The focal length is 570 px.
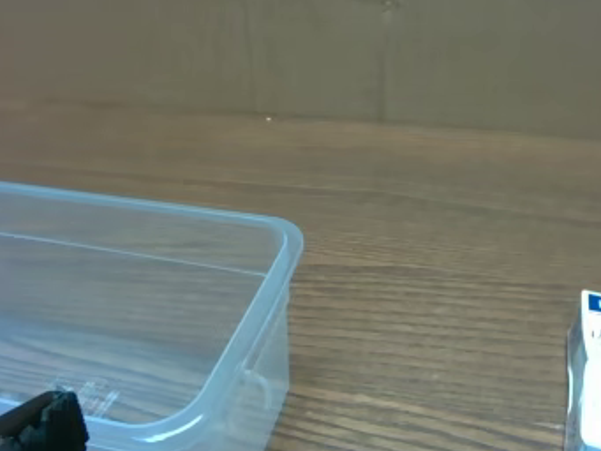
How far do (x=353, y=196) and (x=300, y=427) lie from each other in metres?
0.24

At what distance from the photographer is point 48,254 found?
0.34m

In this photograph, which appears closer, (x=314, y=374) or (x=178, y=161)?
(x=314, y=374)

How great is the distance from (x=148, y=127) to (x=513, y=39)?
1.303 ft

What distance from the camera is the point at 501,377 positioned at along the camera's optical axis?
31.6cm

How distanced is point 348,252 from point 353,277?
3.0 cm

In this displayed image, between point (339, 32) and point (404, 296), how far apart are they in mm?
326

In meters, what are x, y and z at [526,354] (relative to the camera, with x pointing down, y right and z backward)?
(0.077, 0.134, -0.329)

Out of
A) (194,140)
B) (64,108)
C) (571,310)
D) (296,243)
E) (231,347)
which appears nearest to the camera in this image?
(231,347)

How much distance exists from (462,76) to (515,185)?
147 mm

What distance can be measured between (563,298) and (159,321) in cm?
25.7

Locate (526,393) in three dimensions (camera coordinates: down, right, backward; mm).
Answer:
(92, 124, -305)

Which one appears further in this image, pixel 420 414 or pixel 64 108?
pixel 64 108

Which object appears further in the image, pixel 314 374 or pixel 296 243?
pixel 314 374

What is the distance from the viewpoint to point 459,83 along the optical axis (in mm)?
582

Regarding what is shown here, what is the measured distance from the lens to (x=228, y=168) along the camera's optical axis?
21.77 inches

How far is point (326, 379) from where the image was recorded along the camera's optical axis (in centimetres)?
32.6

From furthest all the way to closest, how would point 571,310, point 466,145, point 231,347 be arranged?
point 466,145 → point 571,310 → point 231,347

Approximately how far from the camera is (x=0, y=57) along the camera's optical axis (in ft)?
2.38

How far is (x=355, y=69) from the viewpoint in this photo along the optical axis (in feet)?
1.99

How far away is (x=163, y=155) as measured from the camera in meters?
0.58

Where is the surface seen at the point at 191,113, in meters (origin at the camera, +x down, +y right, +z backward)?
(-0.131, -0.126, -0.677)

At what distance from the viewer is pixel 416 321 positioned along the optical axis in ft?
1.18
